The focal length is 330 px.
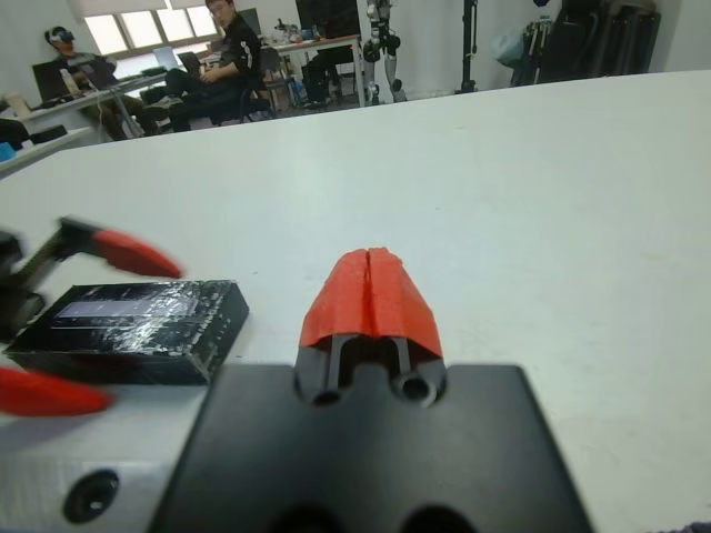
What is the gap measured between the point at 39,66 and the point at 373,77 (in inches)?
92.60

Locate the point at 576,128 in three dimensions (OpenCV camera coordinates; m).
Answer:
(0.238, -0.181, 0.374)

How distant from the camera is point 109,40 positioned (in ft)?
9.951

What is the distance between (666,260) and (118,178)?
0.619m

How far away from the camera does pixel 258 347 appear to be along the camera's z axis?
0.585 ft

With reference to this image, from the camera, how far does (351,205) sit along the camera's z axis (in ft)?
0.974

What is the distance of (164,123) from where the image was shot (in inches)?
96.17

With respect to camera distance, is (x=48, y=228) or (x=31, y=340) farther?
(x=48, y=228)

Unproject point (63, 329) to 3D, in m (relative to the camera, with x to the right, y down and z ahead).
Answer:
(-0.155, 0.021, 0.168)

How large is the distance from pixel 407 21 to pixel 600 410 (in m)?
3.375

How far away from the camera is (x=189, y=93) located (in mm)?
2340

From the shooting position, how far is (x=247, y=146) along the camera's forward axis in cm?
51.1

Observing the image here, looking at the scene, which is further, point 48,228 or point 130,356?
point 48,228

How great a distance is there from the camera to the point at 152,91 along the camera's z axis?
8.344 ft

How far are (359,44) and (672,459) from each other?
3236 millimetres

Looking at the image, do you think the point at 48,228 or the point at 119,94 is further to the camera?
the point at 119,94

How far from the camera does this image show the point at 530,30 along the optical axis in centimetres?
226.6

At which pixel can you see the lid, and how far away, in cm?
[134, 322], 16.6 cm
